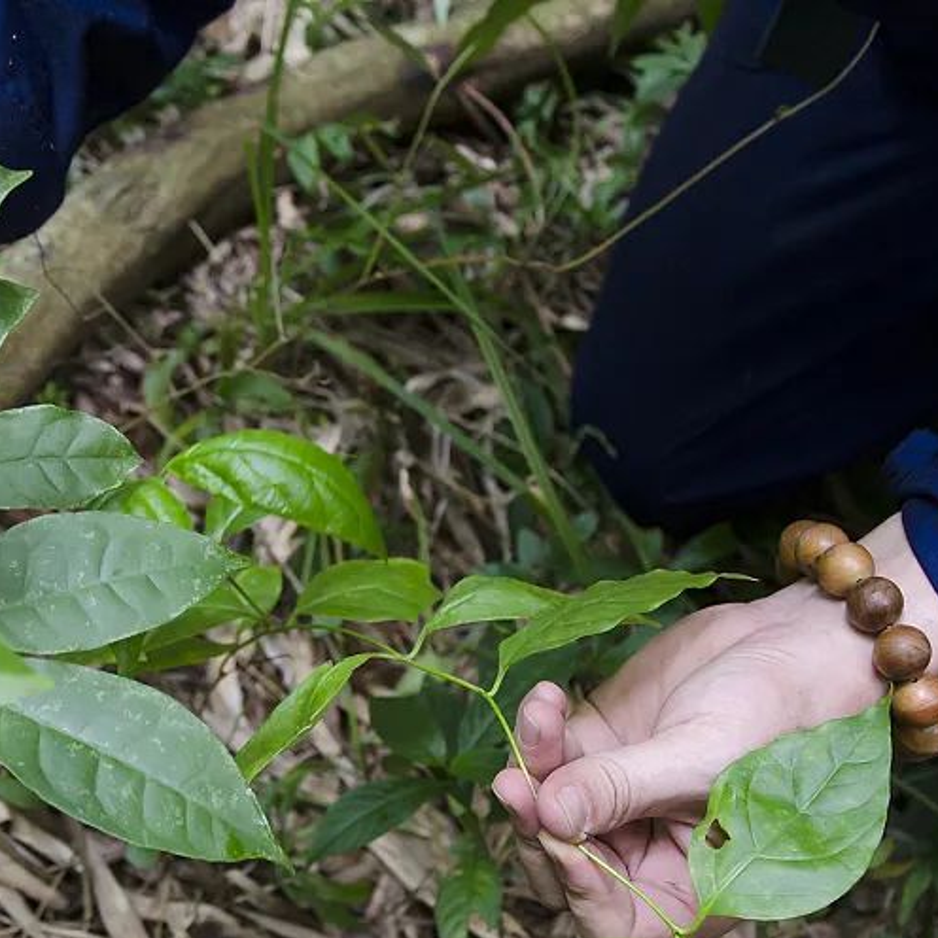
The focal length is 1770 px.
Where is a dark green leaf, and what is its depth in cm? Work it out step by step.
Pixel: (129, 766)
Endpoints: (6, 708), (280, 851)
Span in pixels = sqrt((280 - 6)^2 + (851 - 708)^2) = 309 px
Physical span ≈ 9.6 cm
Distance = focal length * physical span / span in pixels = 1770 * 9.6 / 309 = 55.0 cm
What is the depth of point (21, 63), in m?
0.735
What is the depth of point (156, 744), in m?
0.545
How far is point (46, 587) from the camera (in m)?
0.551
